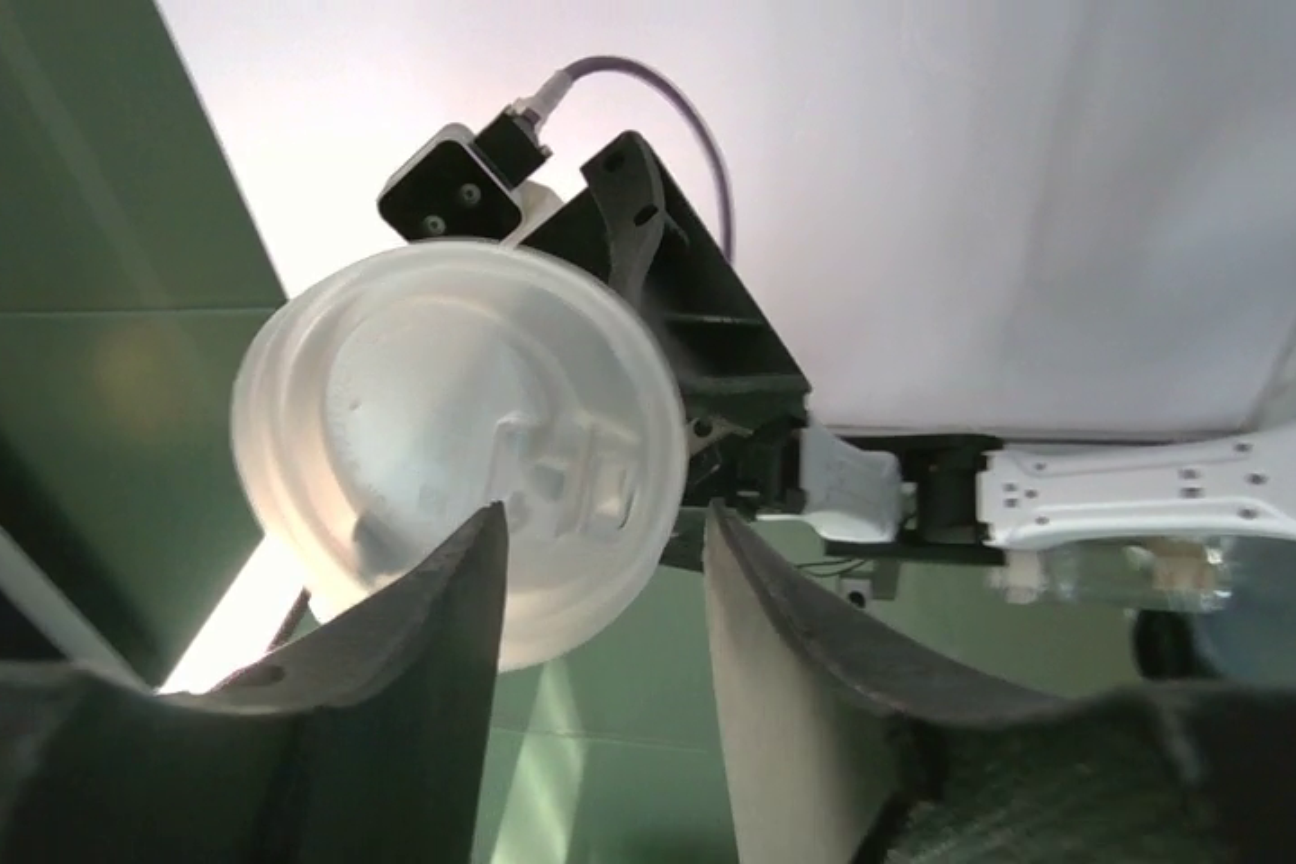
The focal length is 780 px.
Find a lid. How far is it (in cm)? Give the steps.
Pixel: (456, 386)
Edge pixels: (236, 381), (678, 505)
Span in the image = sqrt((678 - 236)**2 + (505 - 381)**2) = 459 px
Actual span ~ 9.0 cm
Distance from the camera = focal length * actual span / span in the image = 780 * 9.0 / 459 = 15.3 cm
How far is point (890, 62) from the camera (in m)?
0.56
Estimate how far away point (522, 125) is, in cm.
28.2
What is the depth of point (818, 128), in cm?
59.9
